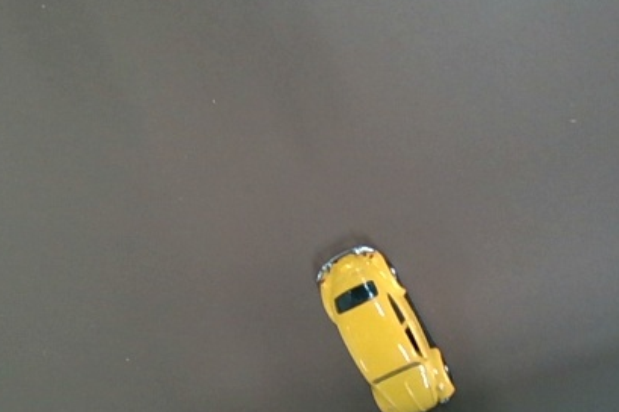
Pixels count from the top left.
- the yellow beetle car at column 367, row 303_width: 4.6 cm
- the yellow beetle car at column 367, row 303 longest dimension: 10.6 cm
